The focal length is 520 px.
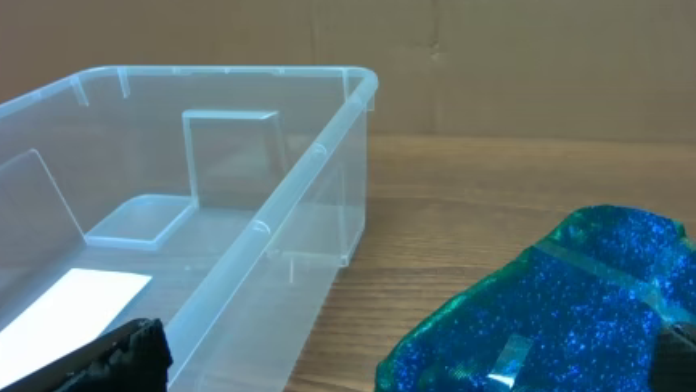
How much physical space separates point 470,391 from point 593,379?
62mm

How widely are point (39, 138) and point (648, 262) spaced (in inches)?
17.63

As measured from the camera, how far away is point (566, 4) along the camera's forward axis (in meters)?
0.53

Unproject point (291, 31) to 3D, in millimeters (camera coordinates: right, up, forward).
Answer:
(-66, 200, 630)

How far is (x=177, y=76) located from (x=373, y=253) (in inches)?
8.82

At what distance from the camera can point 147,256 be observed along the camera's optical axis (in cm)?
46.2

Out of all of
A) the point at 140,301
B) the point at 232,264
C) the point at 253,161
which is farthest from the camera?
the point at 253,161

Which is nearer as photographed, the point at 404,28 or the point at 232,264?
the point at 232,264

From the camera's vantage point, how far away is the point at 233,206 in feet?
1.67

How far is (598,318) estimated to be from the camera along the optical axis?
11.01 inches

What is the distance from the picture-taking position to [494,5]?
551 millimetres

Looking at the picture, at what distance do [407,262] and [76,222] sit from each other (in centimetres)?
28.5

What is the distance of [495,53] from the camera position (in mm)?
575

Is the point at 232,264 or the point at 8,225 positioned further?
the point at 8,225

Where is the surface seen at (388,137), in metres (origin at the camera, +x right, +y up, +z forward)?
(0.051, 0.073, 0.645)

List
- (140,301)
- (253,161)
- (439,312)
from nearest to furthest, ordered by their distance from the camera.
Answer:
(439,312), (140,301), (253,161)

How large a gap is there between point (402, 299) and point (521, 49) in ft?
1.11

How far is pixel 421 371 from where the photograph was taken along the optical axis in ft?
0.95

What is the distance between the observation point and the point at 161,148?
495 millimetres

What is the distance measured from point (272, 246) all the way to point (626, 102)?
48.7 centimetres

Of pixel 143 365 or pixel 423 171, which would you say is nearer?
pixel 143 365

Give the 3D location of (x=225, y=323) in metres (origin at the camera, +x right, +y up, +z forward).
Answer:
(-0.049, -0.052, 0.225)

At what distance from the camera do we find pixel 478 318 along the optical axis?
0.30 meters
